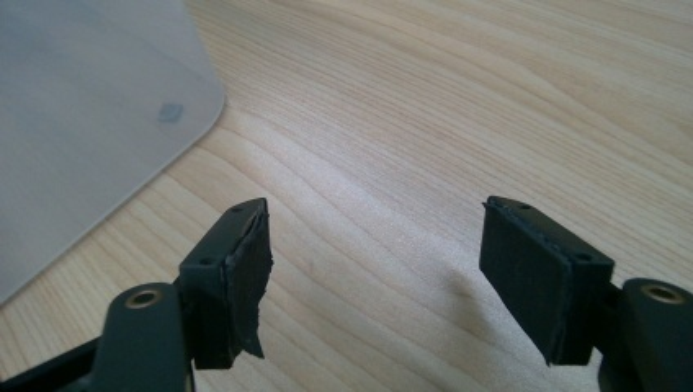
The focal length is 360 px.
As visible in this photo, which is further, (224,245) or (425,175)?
(425,175)

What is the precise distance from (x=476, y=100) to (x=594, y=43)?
69 millimetres

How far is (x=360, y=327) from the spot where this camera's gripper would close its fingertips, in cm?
3.4

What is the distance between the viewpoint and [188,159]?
0.510 feet

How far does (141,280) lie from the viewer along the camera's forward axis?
12.9cm

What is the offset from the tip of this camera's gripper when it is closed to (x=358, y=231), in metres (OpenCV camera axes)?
(-0.004, 0.004, 0.018)

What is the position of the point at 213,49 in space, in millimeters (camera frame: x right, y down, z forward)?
(-73, -81, 195)

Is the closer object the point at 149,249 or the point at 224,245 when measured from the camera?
the point at 224,245

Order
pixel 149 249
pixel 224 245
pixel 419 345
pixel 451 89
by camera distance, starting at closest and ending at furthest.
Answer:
pixel 224 245, pixel 419 345, pixel 149 249, pixel 451 89

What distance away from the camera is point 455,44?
177 millimetres

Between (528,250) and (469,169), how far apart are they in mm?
67

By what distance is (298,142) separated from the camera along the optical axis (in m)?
0.15

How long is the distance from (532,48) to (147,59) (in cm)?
19.0

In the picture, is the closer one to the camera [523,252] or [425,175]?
[523,252]

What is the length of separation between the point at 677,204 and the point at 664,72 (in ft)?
0.23

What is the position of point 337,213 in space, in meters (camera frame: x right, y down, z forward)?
(-0.003, 0.006, 0.135)

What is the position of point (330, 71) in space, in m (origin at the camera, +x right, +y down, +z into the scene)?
(-0.007, -0.063, 0.176)

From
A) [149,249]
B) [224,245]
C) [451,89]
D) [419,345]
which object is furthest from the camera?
[451,89]

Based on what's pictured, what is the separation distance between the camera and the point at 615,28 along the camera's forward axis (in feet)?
0.56

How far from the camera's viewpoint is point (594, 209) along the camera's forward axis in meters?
0.12

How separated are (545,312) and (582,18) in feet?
0.57

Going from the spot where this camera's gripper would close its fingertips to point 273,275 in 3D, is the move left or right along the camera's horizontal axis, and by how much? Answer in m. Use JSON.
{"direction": "left", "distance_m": 0.034}

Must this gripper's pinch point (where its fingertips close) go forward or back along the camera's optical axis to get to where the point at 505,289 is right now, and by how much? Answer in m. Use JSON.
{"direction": "back", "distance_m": 0.027}

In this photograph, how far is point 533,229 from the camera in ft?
0.25

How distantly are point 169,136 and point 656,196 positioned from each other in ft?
0.65

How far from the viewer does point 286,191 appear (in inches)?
5.58

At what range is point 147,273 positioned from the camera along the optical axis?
0.13m
